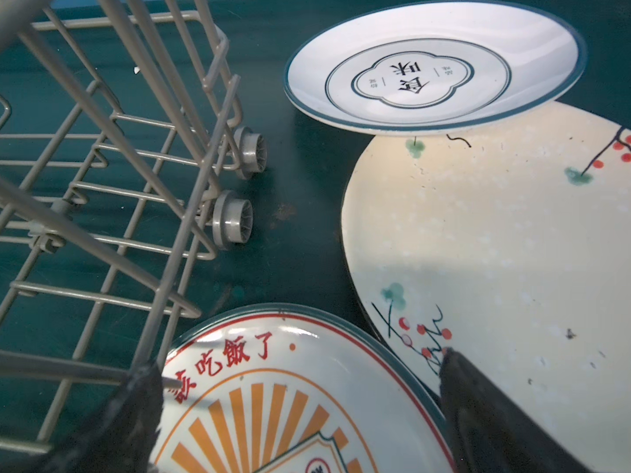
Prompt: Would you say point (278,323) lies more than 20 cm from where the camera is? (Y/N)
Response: N

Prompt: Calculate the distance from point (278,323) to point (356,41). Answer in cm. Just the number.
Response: 23.7

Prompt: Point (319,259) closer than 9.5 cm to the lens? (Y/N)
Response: N

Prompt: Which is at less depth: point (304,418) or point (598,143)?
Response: point (304,418)

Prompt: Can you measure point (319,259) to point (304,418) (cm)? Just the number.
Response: 8.0

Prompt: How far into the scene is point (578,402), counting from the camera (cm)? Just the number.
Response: 14.9

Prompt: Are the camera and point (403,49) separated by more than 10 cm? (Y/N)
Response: Y

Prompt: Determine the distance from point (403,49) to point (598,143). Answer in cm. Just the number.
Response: 15.1

